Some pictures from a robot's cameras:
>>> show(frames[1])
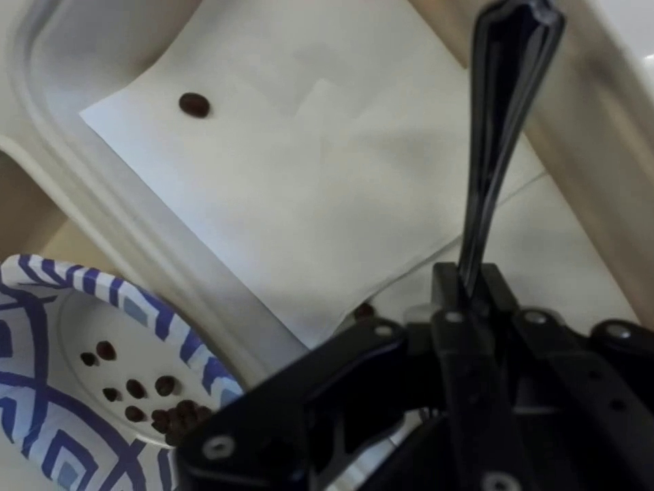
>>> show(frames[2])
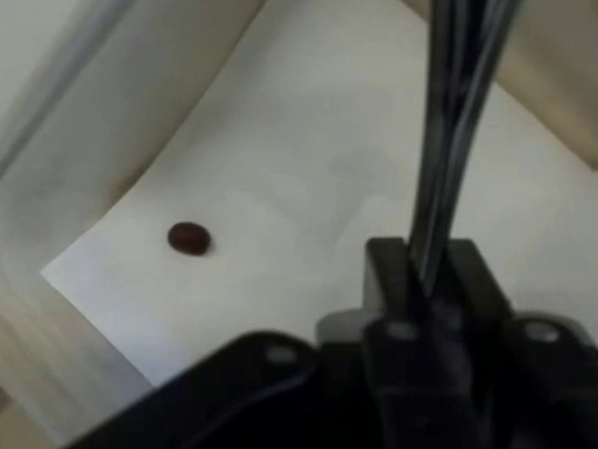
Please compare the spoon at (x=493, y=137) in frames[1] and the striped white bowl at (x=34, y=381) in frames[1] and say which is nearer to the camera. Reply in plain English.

The spoon sits closer.

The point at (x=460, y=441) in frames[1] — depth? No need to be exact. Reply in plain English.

Around 3 inches.

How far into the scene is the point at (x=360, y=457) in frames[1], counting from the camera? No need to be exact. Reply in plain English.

Estimated at 5 inches.

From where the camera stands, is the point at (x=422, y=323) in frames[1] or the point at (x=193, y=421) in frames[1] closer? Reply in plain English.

The point at (x=422, y=323) in frames[1] is closest.

